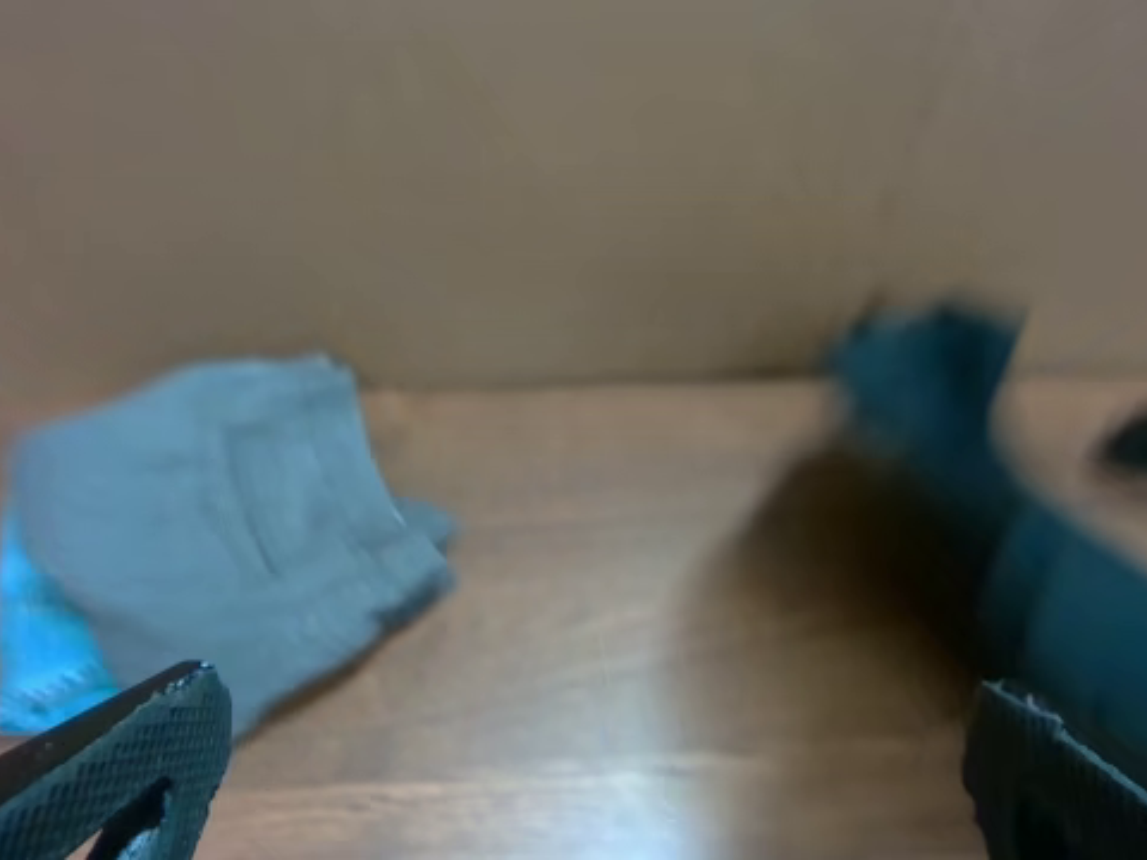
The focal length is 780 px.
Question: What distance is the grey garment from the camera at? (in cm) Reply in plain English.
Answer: The grey garment appears at a camera distance of 52.6 cm.

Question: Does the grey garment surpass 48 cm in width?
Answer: Nope.

